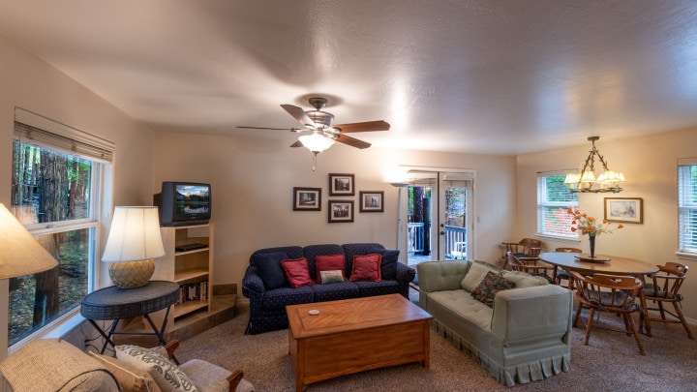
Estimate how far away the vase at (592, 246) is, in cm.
364.5
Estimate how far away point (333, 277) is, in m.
3.844
